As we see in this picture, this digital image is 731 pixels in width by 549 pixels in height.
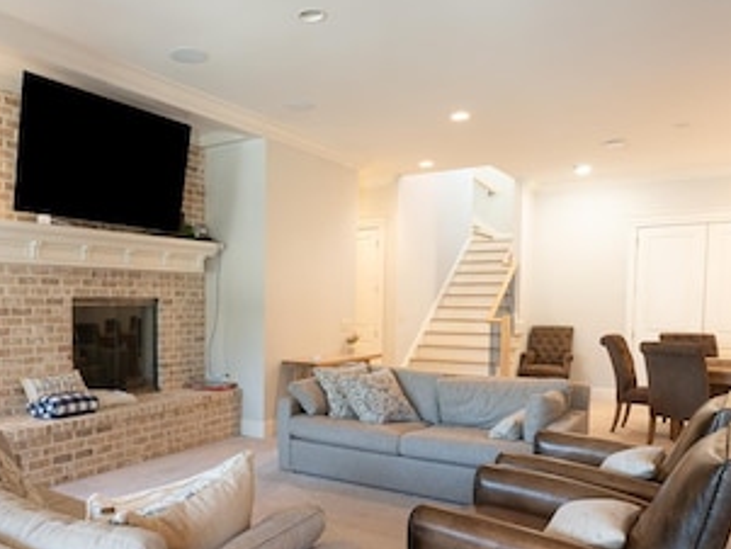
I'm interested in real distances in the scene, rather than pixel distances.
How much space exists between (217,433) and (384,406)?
1776 mm

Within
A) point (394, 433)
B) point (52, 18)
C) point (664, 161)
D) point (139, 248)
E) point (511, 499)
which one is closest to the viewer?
point (511, 499)

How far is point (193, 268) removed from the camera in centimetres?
570

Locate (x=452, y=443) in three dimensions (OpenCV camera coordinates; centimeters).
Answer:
(50, 106, 404)

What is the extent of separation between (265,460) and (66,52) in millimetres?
3238

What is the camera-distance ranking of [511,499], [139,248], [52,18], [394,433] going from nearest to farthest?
[511,499] < [52,18] < [394,433] < [139,248]

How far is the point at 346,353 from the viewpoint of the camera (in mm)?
7097

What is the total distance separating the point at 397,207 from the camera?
28.1 feet

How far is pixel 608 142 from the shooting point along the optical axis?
275 inches

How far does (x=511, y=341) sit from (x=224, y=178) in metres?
4.20

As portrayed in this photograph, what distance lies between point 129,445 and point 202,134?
292cm

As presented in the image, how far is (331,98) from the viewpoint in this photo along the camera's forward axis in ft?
16.9

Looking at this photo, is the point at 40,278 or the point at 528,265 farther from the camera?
the point at 528,265

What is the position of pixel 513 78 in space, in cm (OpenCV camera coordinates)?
(96, -134, 491)

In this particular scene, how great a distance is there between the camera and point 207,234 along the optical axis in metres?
5.86

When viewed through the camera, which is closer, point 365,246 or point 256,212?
point 256,212

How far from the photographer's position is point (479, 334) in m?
8.36

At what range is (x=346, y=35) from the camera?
3.98 metres

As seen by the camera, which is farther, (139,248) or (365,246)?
(365,246)

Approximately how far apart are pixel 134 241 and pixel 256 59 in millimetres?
1737

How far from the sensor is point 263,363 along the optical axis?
5.76 m

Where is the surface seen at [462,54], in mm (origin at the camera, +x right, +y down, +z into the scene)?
(553, -1368, 4390)

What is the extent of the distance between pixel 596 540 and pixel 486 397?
248cm
